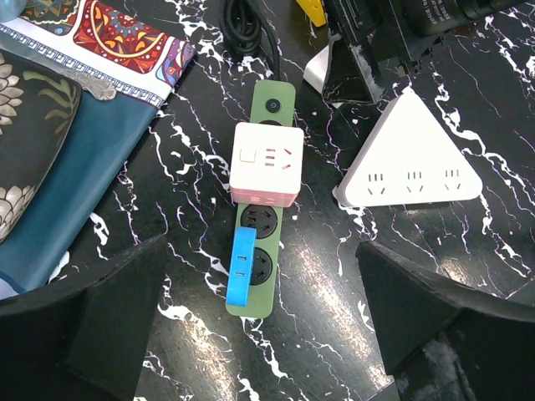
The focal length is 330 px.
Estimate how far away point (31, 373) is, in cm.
6.4
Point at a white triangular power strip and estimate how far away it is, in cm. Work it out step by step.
Pixel: (410, 163)
Edges: (356, 207), (449, 138)
Apparent size = sqrt((449 - 356)^2 + (207 - 138)^2) = 116 px
Actual size ≈ 12.5 cm
Depth = focal length * actual size / apparent size = 330 * 12.5 / 116 = 35.6 cm
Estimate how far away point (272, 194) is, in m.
0.276
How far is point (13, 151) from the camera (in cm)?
34.2
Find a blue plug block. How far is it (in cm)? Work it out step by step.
Pixel: (240, 275)
Edges: (236, 305), (246, 227)
Apparent size = sqrt((246 - 236)^2 + (305 - 227)^2) = 79 px
Actual size ≈ 6.2 cm
Depth = focal length * actual size / apparent size = 330 * 6.2 / 79 = 25.9 cm
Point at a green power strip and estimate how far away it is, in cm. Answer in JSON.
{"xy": [273, 98], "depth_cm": 35.1}
